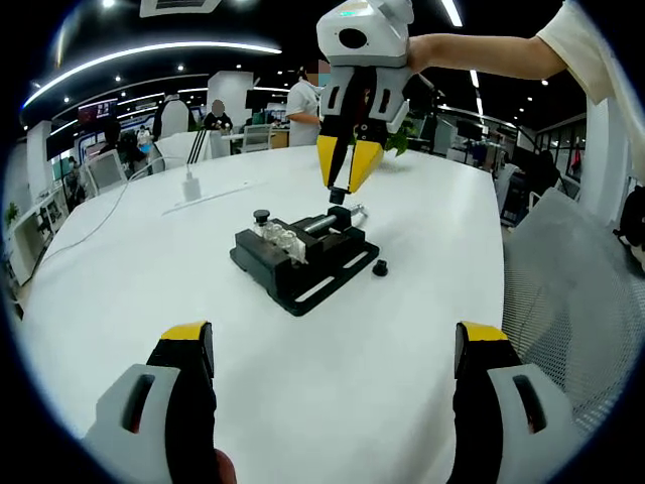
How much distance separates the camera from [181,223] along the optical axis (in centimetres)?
32.4

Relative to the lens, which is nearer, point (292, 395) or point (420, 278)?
point (292, 395)

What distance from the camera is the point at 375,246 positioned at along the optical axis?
282 millimetres

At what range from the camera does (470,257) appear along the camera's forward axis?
28.2cm

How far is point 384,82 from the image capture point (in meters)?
0.151

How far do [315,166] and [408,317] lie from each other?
668 mm

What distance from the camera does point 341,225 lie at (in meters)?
0.286

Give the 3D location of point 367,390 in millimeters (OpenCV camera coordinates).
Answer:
(27, 114, 123)

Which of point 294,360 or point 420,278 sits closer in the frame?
point 294,360

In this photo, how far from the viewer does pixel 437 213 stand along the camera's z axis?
43.1 centimetres

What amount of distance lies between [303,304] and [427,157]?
153.2 centimetres

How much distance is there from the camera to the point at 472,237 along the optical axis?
13.51 inches

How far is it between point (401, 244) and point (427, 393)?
8.68 inches

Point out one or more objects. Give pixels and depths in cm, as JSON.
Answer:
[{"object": "vise", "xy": [303, 257], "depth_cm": 20.9}, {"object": "stopper", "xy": [338, 197], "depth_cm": 18.4}]

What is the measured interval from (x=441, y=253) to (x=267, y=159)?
0.802 meters

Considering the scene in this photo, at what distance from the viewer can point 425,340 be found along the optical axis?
0.532 feet

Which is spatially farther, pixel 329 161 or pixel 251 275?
pixel 251 275

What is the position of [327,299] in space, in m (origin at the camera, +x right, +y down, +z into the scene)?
(-0.003, 0.065, 0.205)
